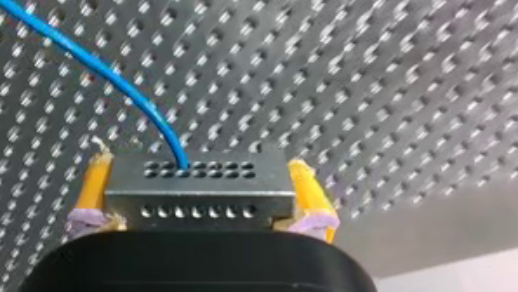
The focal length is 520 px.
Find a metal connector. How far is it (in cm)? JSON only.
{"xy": [200, 204], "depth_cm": 11.4}
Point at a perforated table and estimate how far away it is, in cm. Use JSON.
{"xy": [386, 6], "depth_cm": 28.3}
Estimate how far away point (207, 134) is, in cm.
32.7
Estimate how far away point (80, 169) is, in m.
0.345
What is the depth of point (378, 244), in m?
0.365
